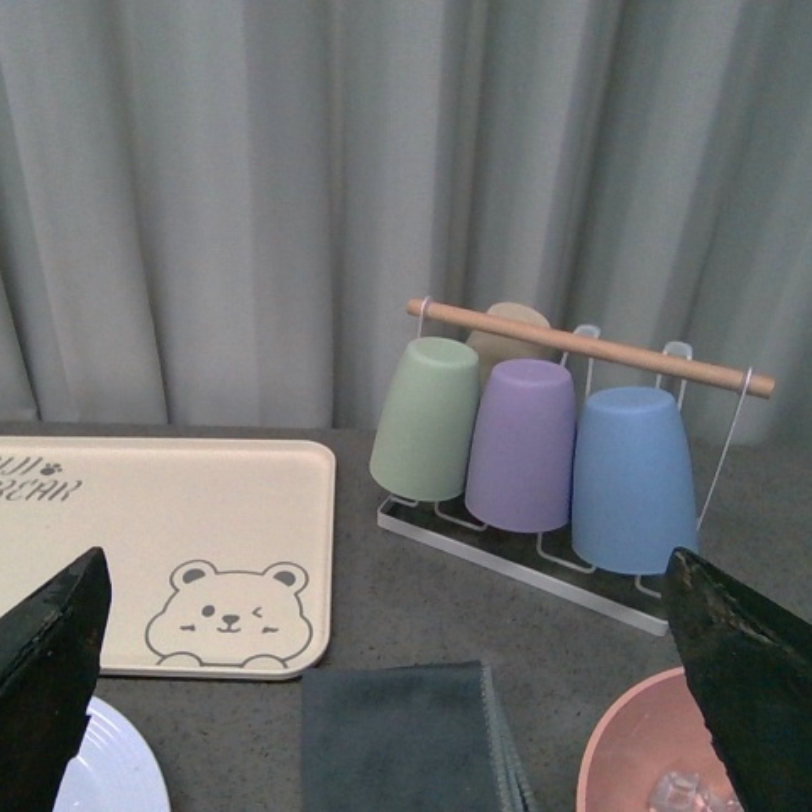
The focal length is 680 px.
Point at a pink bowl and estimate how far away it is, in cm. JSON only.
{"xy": [630, 731], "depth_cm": 31.6}
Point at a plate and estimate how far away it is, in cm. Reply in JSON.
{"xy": [115, 777], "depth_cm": 35.1}
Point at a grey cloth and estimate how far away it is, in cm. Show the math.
Location: (415, 736)
Edge pixels: (303, 736), (510, 736)
Apparent size = 510 - 303 = 207 px
Actual size ≈ 11.9 cm
Distance = focal length * actual size / apparent size = 680 * 11.9 / 207 = 39.1 cm
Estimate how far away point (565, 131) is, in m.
0.565
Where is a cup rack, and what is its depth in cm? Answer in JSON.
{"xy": [540, 559], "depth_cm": 51.6}
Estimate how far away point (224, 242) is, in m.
0.612
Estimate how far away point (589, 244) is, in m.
0.648
